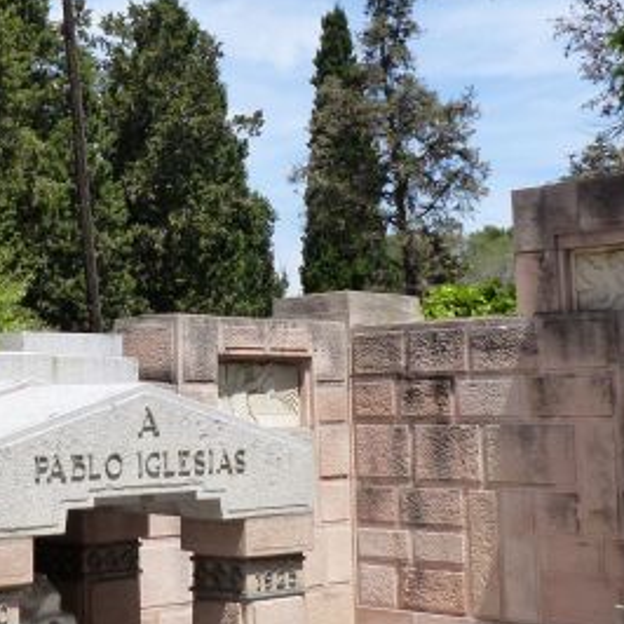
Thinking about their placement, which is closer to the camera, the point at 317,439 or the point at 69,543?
the point at 69,543

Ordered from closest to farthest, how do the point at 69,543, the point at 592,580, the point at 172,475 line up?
the point at 172,475
the point at 69,543
the point at 592,580

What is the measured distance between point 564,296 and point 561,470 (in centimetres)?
153

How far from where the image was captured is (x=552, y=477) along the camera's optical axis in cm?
1259

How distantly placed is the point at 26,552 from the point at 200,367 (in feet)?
16.0

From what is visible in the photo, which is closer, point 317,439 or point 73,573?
point 73,573

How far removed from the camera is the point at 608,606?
481 inches

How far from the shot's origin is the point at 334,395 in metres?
14.0

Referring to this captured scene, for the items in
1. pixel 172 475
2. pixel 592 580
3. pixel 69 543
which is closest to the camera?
pixel 172 475

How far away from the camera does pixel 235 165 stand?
37.0 m

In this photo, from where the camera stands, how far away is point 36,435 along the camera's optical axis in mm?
7869

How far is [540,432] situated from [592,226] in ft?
6.36

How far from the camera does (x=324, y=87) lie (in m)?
38.7

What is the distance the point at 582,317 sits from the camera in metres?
12.2

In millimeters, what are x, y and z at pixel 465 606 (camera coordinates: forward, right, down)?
(13260, 1413, 2719)

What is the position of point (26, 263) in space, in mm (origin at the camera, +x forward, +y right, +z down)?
(28395, -5956, -994)

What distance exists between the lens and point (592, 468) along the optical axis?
40.4 ft

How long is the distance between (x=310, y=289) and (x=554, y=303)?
1011 inches

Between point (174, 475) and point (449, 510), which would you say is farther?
point (449, 510)

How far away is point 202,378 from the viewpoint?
12608 millimetres

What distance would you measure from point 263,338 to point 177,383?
1.20 meters

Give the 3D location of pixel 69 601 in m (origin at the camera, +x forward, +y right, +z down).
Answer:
(10.33, -1.81, 2.14)

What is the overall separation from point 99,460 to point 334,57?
3327 centimetres
